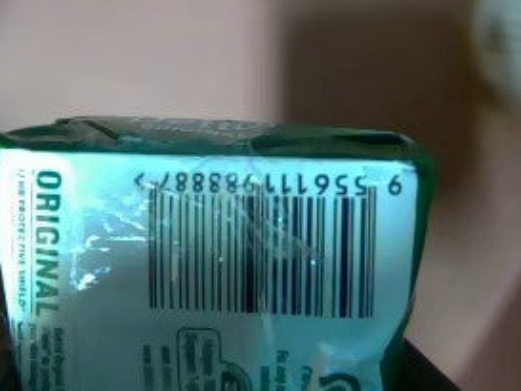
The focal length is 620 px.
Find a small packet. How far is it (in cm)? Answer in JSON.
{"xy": [210, 239], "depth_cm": 7.0}
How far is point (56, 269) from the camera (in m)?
0.073
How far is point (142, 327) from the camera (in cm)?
7.2
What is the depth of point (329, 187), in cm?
6.8
